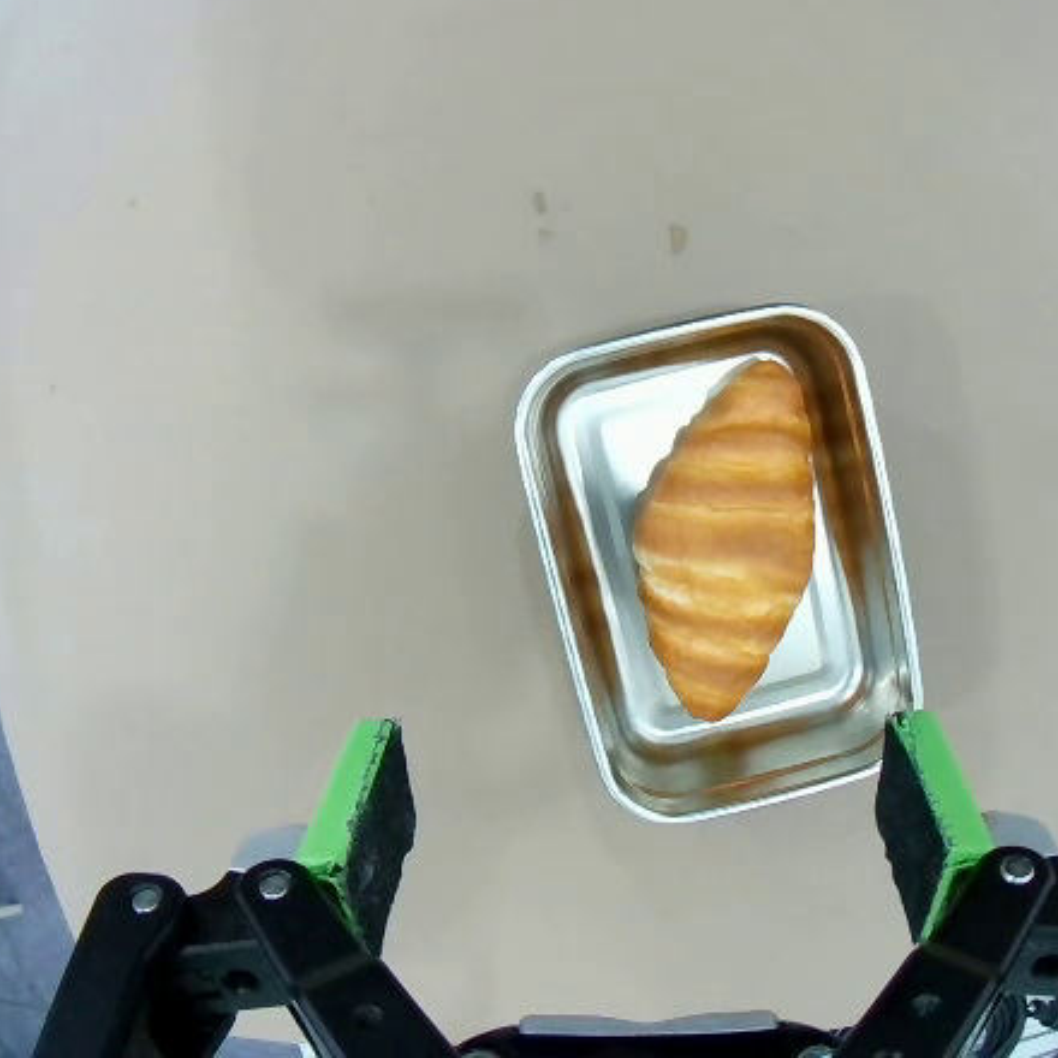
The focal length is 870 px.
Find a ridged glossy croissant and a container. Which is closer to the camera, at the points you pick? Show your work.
Ridged glossy croissant: at (724, 518), depth ≈ 31.9 cm
Container: at (602, 414), depth ≈ 35.4 cm
Compare the depths: 31.9 < 35.4
Closer to the camera: ridged glossy croissant
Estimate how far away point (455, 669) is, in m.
0.370
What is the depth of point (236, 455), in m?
0.357
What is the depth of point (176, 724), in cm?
37.4
